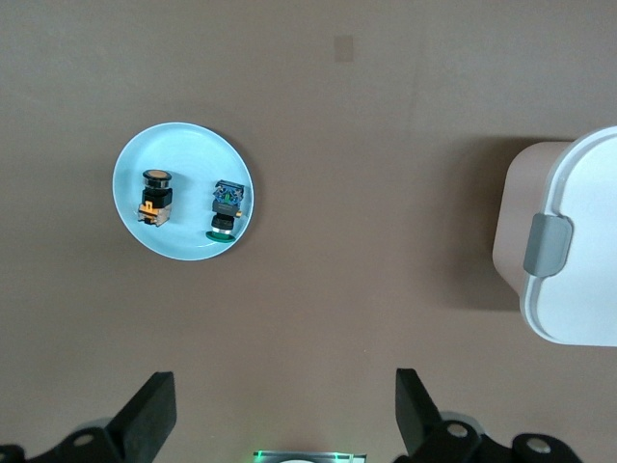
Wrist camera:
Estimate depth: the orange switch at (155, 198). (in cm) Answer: 47.1 cm
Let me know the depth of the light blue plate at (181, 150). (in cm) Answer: 49.1 cm
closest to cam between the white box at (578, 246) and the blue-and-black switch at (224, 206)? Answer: The white box
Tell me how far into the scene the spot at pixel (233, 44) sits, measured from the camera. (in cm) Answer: 45.6 cm
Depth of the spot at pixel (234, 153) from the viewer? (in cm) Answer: 47.9 cm
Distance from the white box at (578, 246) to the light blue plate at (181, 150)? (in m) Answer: 0.472 m
